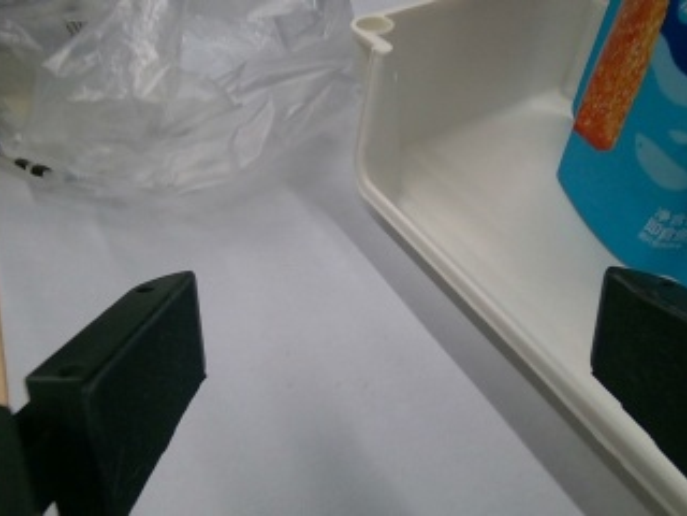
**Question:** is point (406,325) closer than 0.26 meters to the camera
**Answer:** yes

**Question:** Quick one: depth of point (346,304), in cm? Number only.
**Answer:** 20.5

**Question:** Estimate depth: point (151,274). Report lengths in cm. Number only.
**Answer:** 21.8

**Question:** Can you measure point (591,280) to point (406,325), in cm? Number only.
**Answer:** 8.8

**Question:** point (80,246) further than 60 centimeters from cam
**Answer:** no

